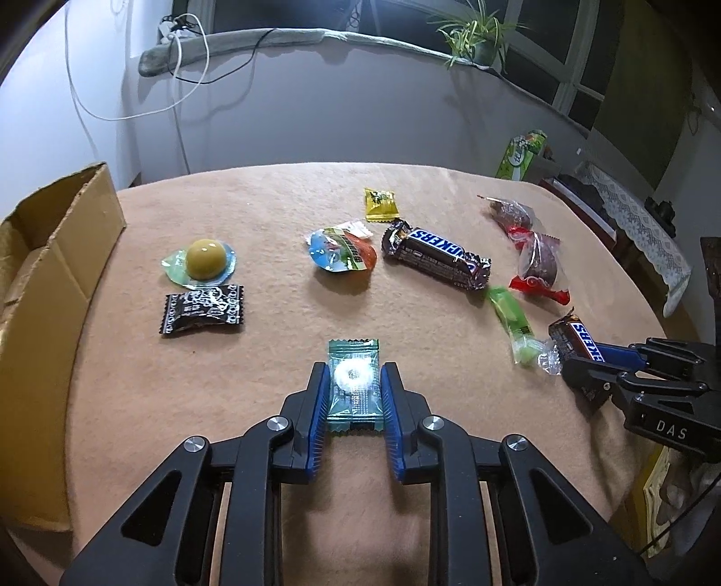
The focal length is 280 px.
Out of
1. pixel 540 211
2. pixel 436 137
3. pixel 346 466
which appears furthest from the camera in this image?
pixel 436 137

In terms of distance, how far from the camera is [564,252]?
0.841ft

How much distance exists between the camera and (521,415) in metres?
0.126

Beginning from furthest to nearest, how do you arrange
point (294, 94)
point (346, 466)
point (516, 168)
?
point (516, 168) > point (294, 94) > point (346, 466)

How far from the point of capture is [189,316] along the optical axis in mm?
128

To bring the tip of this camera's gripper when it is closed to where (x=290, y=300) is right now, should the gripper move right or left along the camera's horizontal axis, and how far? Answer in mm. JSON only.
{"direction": "left", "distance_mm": 37}

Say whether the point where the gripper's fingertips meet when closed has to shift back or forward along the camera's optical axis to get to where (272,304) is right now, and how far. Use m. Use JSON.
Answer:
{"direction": "forward", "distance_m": 0.021}

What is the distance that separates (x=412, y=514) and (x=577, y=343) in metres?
0.148

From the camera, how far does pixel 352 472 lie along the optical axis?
0.330ft

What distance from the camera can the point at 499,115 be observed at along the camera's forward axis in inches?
24.55

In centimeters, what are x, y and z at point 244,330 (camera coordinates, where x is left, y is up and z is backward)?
(5.8, -1.6, -13.8)

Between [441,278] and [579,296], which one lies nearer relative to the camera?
[441,278]

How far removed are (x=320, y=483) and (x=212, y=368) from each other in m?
0.074

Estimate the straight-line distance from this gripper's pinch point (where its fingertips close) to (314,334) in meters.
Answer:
0.030

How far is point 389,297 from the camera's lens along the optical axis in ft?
0.552

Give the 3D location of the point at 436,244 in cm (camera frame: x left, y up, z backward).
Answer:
(-5.6, 3.8, -18.1)

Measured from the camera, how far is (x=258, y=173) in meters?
0.246

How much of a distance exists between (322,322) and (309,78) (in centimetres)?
60.8

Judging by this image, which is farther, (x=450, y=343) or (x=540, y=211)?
(x=540, y=211)

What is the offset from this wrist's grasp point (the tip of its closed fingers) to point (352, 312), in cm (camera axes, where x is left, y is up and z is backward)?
(0.2, 2.8, -2.6)

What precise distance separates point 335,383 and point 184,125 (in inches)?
26.79

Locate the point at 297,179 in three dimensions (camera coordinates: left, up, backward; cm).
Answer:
(5.6, 11.7, -24.5)

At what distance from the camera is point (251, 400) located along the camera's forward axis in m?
0.114

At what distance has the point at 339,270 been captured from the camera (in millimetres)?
156

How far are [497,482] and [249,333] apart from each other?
0.129 meters

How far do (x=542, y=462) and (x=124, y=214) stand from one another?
32.5 centimetres

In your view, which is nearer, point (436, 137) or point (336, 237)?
point (336, 237)
